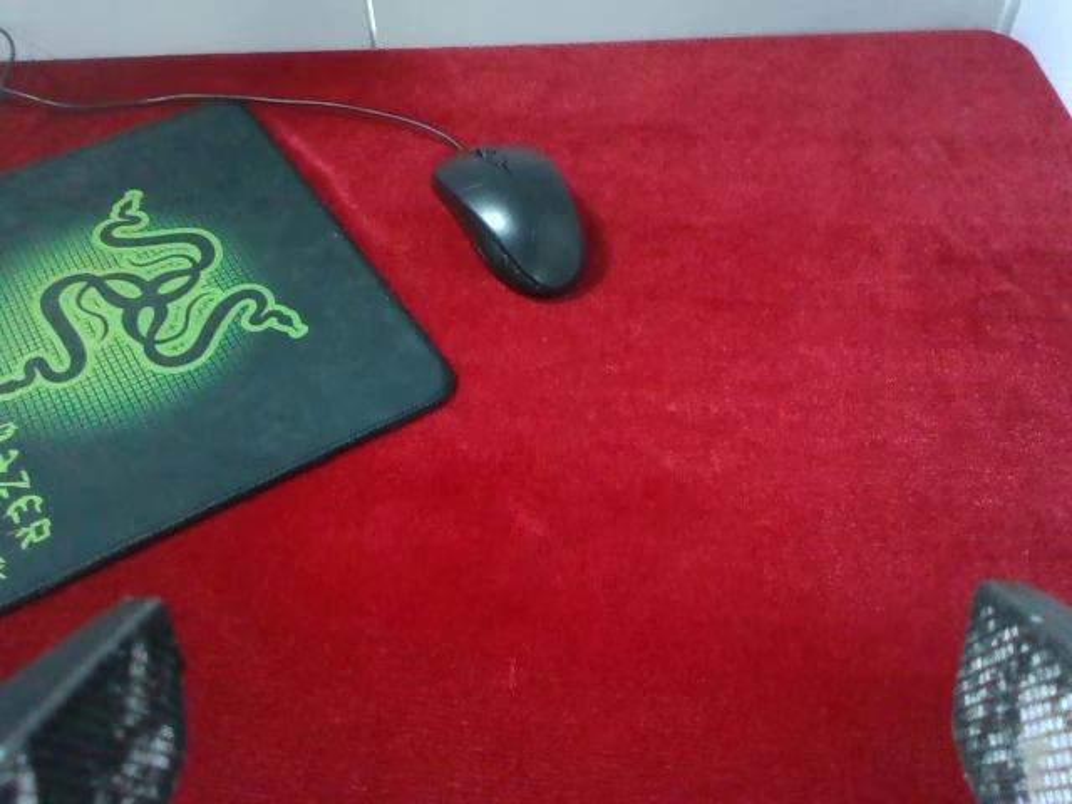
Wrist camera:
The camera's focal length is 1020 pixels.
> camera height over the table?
0.361 meters
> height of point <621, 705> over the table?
0.000 meters
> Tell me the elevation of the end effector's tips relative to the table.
0.249 meters
